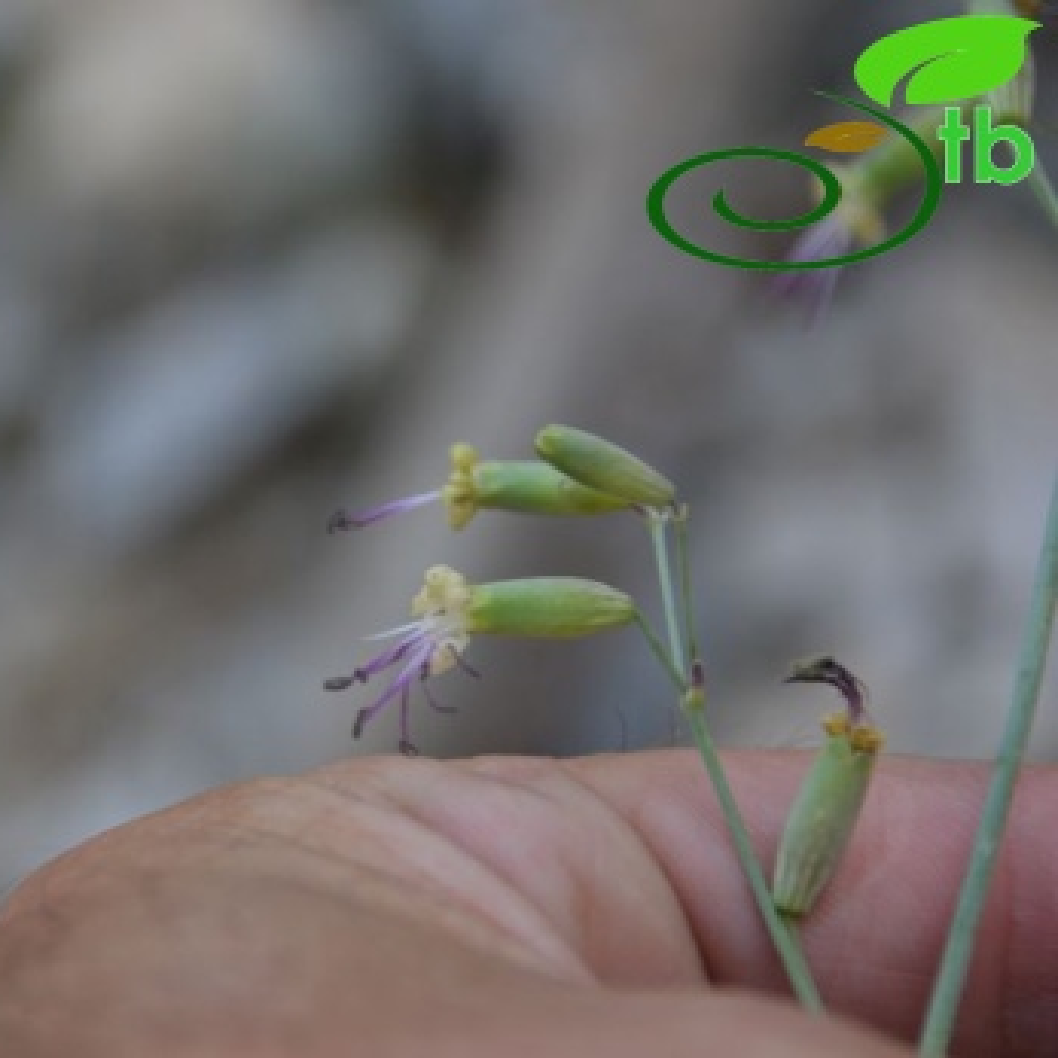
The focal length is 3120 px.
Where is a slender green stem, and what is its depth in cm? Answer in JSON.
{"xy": [714, 763], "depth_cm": 18.4}
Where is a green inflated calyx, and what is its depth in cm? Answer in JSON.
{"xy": [827, 794], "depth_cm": 18.7}
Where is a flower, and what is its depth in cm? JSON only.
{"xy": [477, 617], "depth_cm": 19.4}
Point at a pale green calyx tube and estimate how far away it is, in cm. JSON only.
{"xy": [605, 464], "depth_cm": 19.0}
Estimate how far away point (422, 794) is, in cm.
19.2
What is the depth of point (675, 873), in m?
0.199
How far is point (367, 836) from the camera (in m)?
0.183
